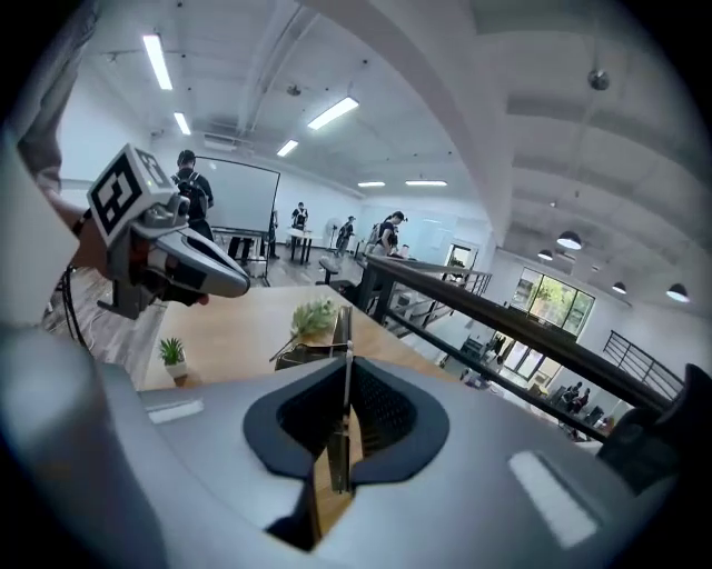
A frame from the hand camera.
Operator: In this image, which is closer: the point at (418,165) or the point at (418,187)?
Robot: The point at (418,165).
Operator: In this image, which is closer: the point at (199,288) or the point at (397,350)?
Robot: The point at (199,288).
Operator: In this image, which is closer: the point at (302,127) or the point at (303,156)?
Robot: The point at (302,127).
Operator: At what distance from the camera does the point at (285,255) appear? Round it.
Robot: Roughly 16 feet.
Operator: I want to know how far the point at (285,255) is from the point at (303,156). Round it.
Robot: Roughly 12 feet.
